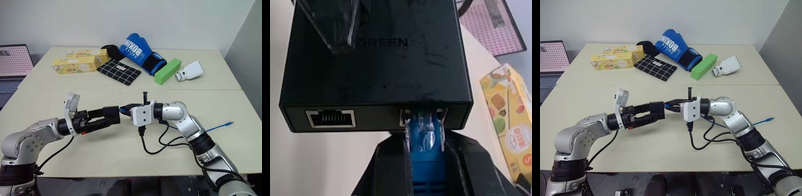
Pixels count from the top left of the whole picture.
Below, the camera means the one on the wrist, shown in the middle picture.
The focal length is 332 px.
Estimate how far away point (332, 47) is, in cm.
9.4
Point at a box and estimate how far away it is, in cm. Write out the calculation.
Location: (377, 55)
Edge pixels: (285, 64), (466, 62)
Size in the image = sqrt((466 - 285)^2 + (64 - 62)^2) = 181 px
Physical size ≈ 5.9 cm
Distance from the camera = focal length * physical size / size in the image = 332 * 5.9 / 181 = 10.8 cm
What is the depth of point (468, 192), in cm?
7.0
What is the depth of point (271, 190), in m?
0.199
